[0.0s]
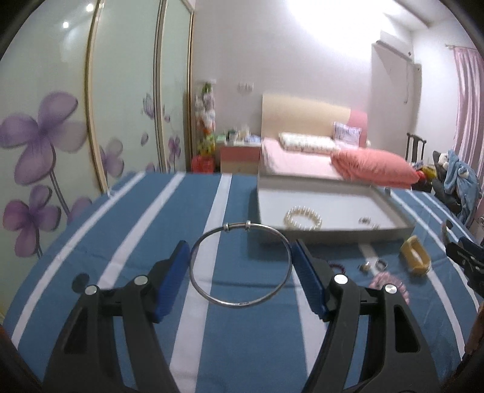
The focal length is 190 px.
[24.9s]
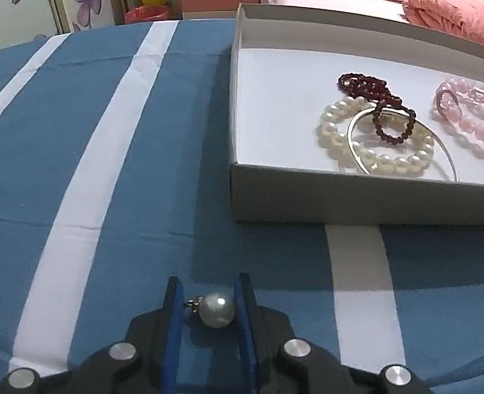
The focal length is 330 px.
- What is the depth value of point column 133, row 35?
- 29.4 cm
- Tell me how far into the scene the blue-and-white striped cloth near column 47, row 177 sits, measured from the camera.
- 16.7 cm
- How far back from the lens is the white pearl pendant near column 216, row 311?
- 11.3 cm
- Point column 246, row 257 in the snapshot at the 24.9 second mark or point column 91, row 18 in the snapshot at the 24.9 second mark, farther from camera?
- Point column 91, row 18 in the snapshot at the 24.9 second mark
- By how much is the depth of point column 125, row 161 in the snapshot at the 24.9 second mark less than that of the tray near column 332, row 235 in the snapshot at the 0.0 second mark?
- 8.4 cm
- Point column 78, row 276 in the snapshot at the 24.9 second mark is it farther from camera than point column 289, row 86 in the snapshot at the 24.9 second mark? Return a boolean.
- False
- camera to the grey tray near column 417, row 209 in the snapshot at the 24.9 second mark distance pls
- 13.9 cm
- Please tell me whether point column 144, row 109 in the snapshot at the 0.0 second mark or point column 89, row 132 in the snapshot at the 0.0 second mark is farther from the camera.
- Point column 144, row 109 in the snapshot at the 0.0 second mark
